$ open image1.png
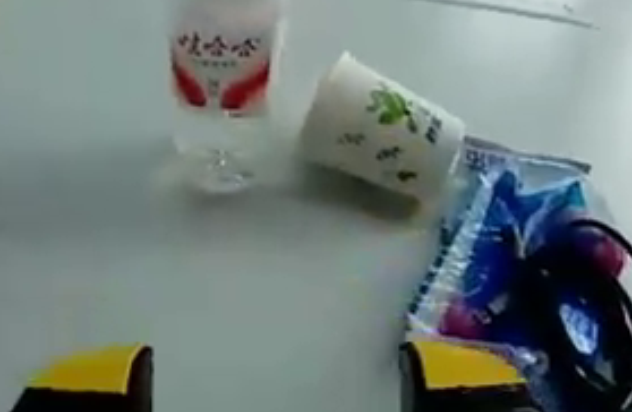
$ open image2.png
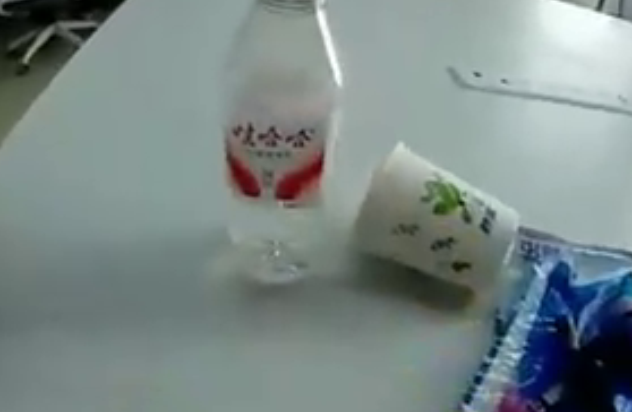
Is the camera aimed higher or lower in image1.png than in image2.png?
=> lower
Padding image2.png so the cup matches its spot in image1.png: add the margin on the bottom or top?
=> bottom
